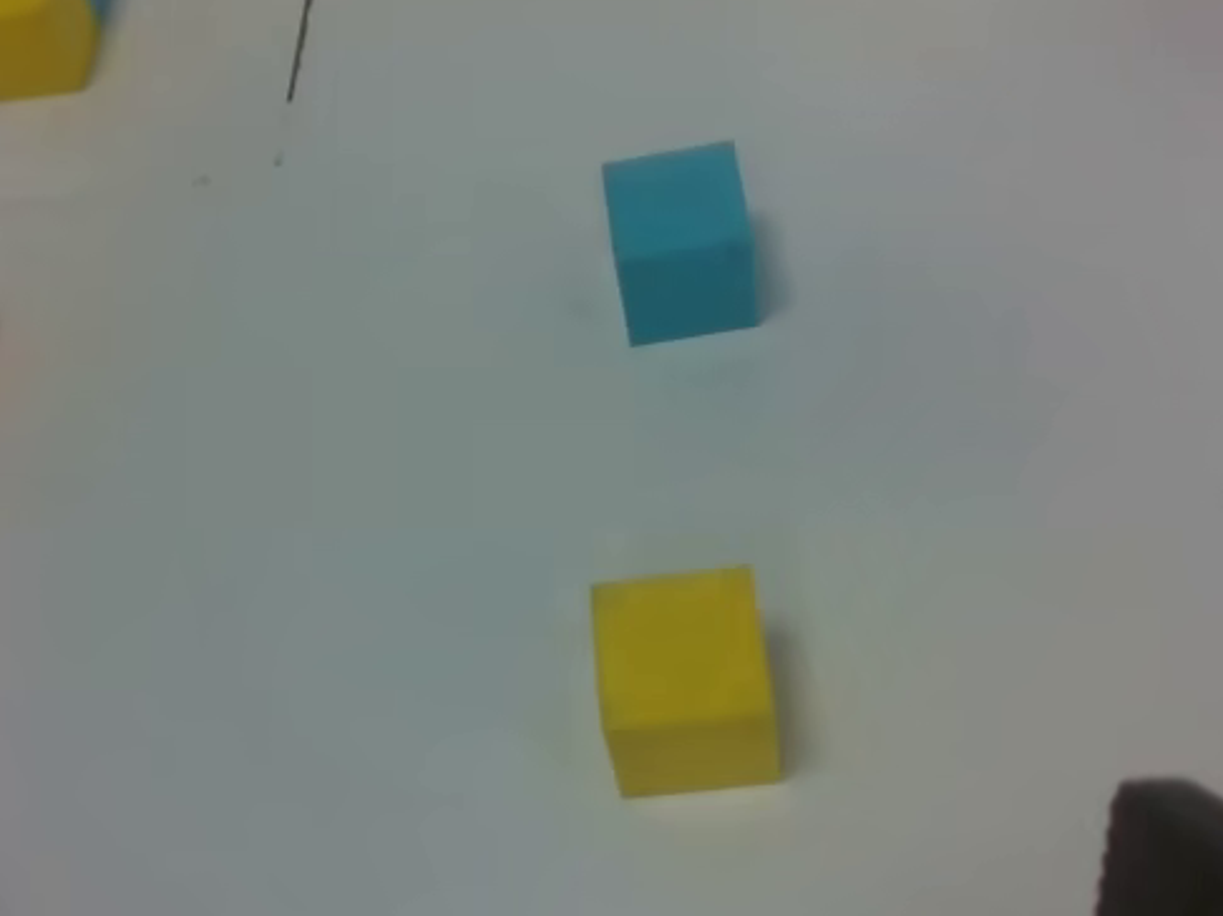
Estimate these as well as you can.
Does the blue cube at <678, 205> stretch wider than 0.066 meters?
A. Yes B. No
B
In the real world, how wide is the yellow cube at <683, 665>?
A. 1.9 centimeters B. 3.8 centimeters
B
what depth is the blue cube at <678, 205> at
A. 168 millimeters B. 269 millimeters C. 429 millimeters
C
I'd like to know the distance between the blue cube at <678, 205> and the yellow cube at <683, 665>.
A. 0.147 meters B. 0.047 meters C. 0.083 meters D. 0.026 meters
A
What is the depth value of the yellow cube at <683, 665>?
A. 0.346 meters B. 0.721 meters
A
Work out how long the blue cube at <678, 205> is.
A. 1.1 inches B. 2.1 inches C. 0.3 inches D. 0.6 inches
B
